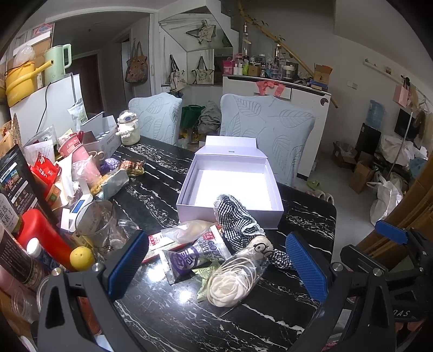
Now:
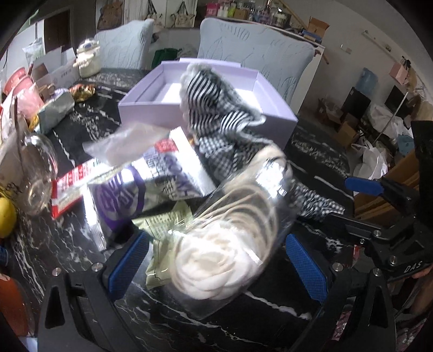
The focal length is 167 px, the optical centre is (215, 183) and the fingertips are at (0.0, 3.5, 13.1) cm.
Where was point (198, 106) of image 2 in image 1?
[223, 217]
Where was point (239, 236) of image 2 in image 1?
[239, 278]
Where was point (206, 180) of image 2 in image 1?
[227, 253]
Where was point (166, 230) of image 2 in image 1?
[208, 274]
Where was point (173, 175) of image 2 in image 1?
[212, 251]
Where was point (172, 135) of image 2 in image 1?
[211, 229]
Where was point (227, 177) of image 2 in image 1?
[238, 249]
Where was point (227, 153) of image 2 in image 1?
[237, 239]
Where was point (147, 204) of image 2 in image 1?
[199, 263]
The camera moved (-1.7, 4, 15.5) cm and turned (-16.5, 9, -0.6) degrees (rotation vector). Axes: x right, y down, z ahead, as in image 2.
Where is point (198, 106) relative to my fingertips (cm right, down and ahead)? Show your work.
Same point in image 1: (223, 217)
Lens distortion: too large to triangulate
Depth by eye ≈ 12.8 cm
Right of the camera ≈ -1.5 cm
Down from the camera ≈ -6.4 cm
Offset = (right, down, depth) - fingertips = (-1.5, -6.4, 12.8) - (0.0, 3.5, 13.1) = (-1.5, -9.9, -0.3) cm
Is that point where the fingertips would close? no
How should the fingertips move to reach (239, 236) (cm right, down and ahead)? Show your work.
Same point in image 1: (239, 278)
Lens distortion: too large to triangulate
Depth by eye ≈ 9.6 cm
Right of the camera ≈ 1.4 cm
Down from the camera ≈ 3.2 cm
Offset = (right, down, depth) - fingertips = (1.4, 3.2, 9.6) - (0.0, 3.5, 13.1) = (1.4, -0.3, -3.5) cm
Is that point where the fingertips would close? maybe
